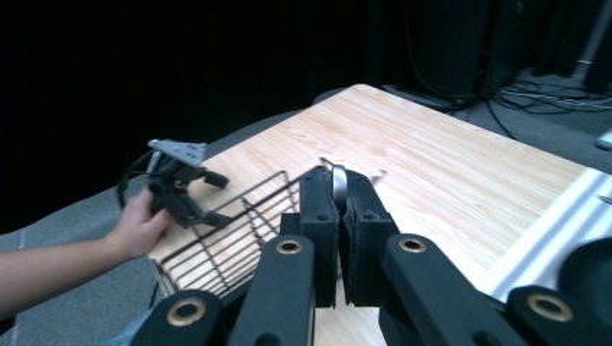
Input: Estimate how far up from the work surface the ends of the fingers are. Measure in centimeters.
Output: 28.2
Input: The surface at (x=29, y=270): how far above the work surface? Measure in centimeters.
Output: 6.1
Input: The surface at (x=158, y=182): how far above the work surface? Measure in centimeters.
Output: 9.6
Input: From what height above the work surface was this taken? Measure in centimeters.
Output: 36.1
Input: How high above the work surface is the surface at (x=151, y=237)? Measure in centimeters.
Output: 2.2
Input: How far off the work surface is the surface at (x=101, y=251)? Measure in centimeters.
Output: 2.6
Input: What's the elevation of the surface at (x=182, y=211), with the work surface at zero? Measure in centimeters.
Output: 5.9
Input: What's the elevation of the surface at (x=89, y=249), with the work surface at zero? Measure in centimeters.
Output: 3.5
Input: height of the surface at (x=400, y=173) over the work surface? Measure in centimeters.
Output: 0.0
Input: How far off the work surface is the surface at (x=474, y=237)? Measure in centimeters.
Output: 0.0
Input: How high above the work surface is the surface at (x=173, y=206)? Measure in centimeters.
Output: 6.5
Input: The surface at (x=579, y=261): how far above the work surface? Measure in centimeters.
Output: 2.3
